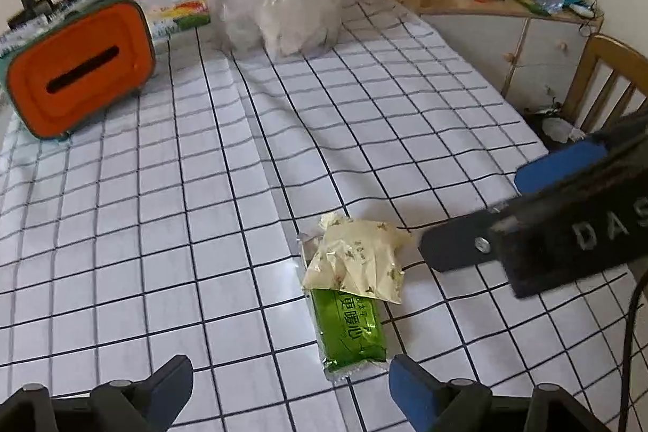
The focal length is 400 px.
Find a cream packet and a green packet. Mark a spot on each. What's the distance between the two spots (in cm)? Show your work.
Cream packet: pixel (357, 258), depth: about 26.6 cm
Green packet: pixel (353, 333), depth: about 27.9 cm
Offset across the image: about 5.3 cm
Depth offset = 27.9 - 26.6 = 1.3 cm
Total distance = sqrt(offset across the image^2 + depth offset^2) = sqrt(5.3^2 + 1.3^2) = 5.5 cm
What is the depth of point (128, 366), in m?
0.290
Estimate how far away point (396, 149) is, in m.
0.403
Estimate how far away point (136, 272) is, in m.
0.335
